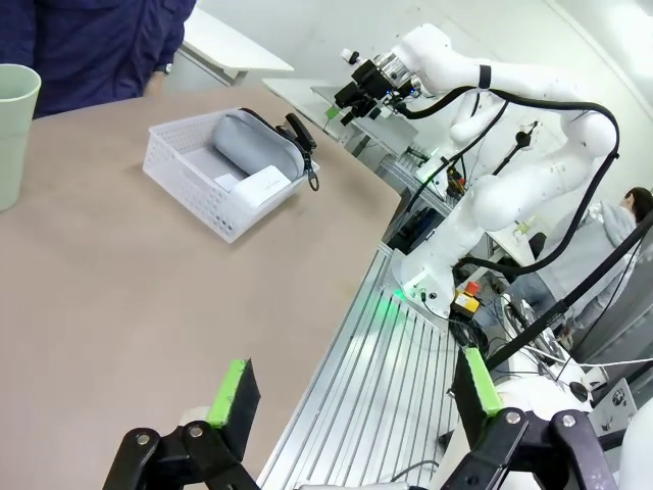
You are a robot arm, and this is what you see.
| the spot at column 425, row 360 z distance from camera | 85.1 centimetres |
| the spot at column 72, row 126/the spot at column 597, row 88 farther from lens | the spot at column 597, row 88 |
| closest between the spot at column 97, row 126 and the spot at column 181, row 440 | the spot at column 181, row 440 |
